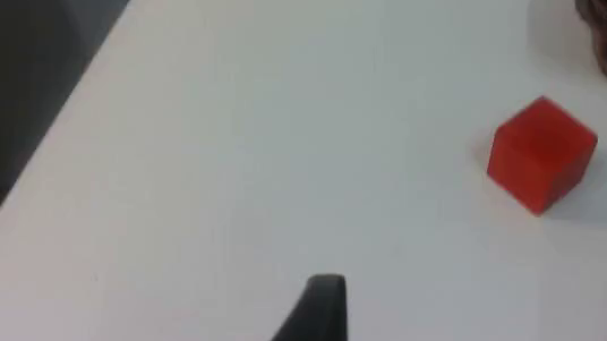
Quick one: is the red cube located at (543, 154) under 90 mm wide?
Yes
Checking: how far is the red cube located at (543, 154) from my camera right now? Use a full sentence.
The camera depth at the red cube located at (543, 154) is 452 mm.
